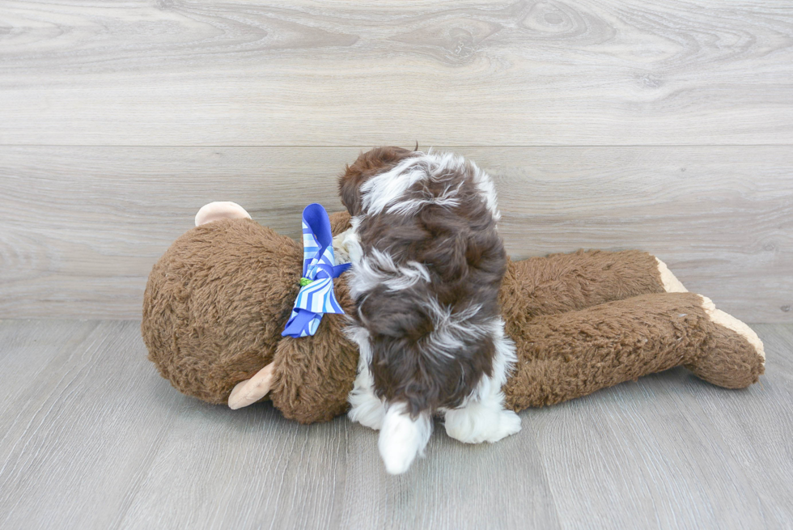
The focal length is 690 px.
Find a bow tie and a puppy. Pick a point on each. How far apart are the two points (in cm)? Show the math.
Bow tie: at (315, 276), depth ≈ 58.4 cm
Puppy: at (426, 300), depth ≈ 53.6 cm
Offset across the image ≈ 9.4 cm
Depth offset = 58.4 - 53.6 = 4.8 cm
Total distance = √(offset across the image² + depth offset²) = √(9.4² + 4.8²) = 10.6 cm
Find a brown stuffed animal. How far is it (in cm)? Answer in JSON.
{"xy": [316, 373], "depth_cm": 57.5}
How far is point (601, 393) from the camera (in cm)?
65.2
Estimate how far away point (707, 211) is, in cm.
72.6
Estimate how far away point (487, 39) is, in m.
0.665
